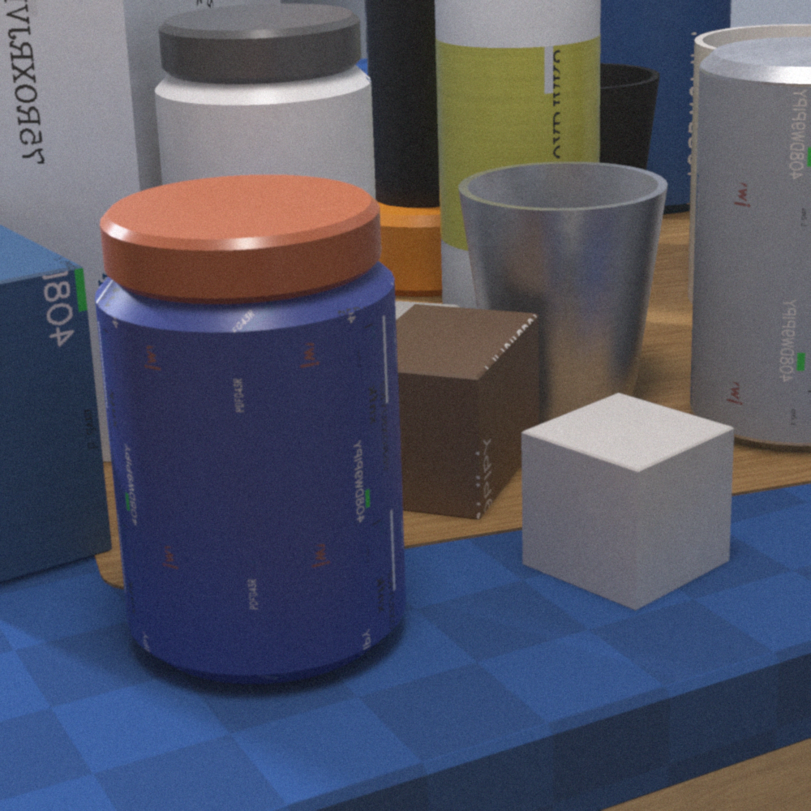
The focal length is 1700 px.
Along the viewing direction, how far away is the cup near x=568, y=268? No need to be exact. around 21 in
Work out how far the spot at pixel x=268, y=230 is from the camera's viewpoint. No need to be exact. around 15 in
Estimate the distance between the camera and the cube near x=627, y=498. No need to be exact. around 17 in
